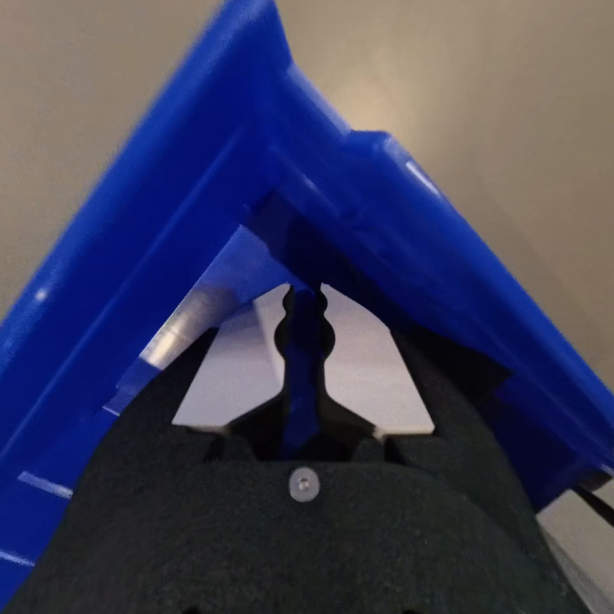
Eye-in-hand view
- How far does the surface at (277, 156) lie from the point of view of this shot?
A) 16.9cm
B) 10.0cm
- B
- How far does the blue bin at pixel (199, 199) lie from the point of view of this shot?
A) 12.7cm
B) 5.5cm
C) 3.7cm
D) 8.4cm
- D
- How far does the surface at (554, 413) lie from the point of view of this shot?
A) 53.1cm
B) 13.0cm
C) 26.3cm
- B
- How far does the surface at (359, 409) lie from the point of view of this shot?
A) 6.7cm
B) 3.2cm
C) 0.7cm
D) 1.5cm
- A
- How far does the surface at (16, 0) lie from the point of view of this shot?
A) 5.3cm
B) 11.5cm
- B
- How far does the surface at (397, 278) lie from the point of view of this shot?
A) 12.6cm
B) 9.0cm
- A
